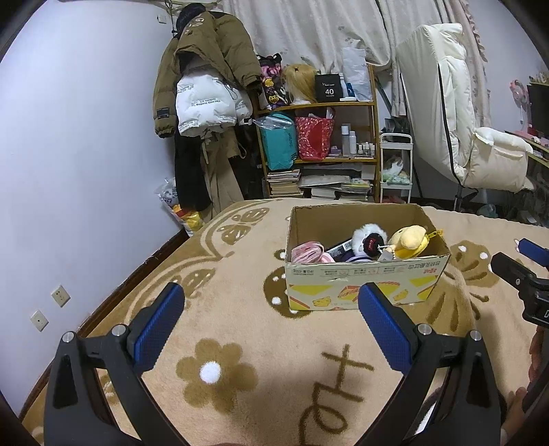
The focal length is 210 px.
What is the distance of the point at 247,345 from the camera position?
270 mm

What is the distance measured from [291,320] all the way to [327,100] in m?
1.086

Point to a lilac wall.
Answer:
[69, 154]

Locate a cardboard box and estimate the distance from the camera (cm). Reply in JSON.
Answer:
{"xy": [334, 280], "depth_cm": 26.1}

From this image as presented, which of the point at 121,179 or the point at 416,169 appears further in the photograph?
the point at 416,169

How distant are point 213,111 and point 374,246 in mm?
853

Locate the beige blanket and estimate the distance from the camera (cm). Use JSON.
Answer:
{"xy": [240, 326], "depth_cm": 30.0}

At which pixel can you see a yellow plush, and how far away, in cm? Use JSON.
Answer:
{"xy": [410, 240], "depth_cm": 22.5}

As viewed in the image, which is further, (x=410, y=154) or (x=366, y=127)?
(x=366, y=127)

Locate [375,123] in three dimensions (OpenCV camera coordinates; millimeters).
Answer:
(554, -540, 945)

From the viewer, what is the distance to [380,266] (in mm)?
236

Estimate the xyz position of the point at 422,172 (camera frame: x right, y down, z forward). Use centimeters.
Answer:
(103.4, -35.5, 115.7)

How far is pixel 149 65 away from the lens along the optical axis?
0.890m

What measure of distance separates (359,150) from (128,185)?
1.345 metres

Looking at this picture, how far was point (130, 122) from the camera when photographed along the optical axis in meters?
0.905

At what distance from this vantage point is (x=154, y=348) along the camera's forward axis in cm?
6.6

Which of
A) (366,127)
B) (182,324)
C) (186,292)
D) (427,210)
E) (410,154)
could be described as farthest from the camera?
(366,127)

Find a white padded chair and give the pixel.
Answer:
[456,113]

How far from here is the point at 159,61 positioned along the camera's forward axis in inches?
37.38

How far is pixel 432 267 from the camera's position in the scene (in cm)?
22.8

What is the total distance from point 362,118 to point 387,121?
170 mm

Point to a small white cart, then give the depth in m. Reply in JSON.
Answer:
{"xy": [396, 168], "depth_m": 1.033}

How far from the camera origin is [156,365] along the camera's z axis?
0.765ft
